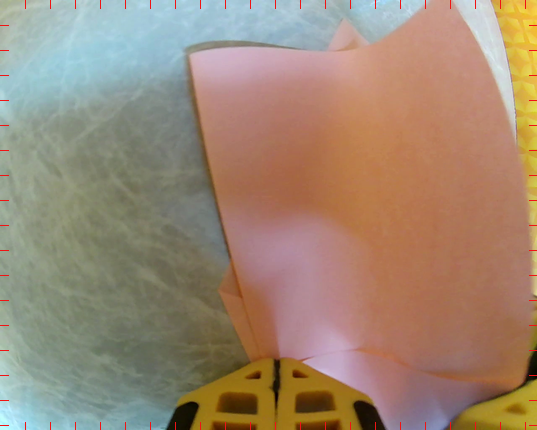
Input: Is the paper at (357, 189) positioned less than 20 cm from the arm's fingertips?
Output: Yes.
